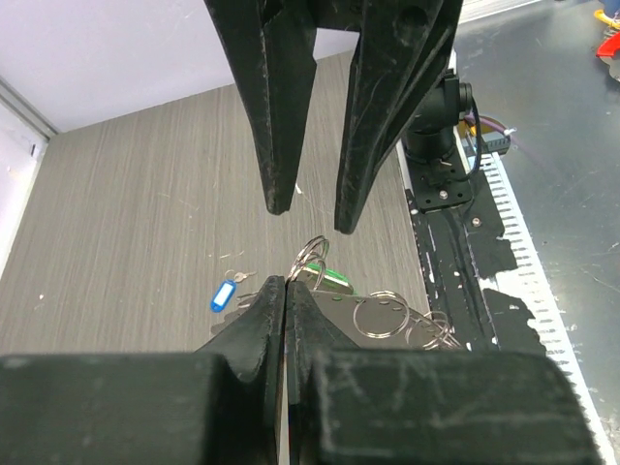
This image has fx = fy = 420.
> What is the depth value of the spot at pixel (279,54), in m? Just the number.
0.128
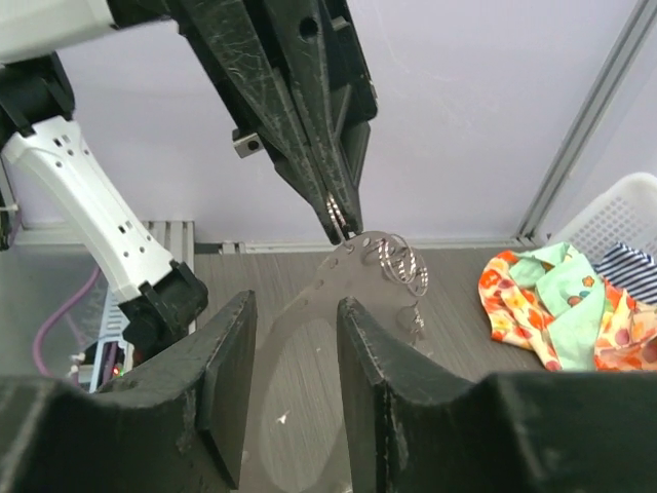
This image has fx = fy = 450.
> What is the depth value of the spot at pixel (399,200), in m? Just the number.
0.896
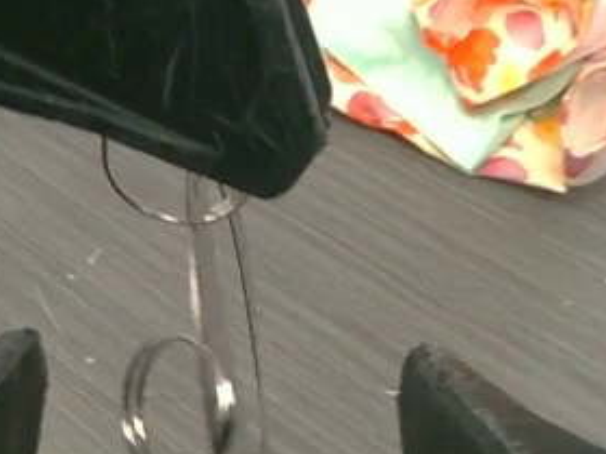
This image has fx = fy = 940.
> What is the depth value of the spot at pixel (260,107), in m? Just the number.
0.119
